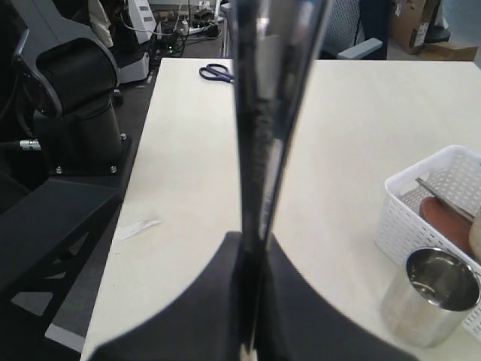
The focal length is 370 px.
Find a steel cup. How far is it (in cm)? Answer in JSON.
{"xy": [429, 304], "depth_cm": 31.7}
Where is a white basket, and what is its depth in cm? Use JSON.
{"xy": [421, 196], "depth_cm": 45.7}
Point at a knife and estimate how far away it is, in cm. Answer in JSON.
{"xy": [443, 198], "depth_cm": 45.5}
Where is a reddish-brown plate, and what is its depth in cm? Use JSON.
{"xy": [451, 218], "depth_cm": 43.6}
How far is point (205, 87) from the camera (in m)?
0.73
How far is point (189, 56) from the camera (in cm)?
257.9
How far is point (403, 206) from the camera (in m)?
0.39
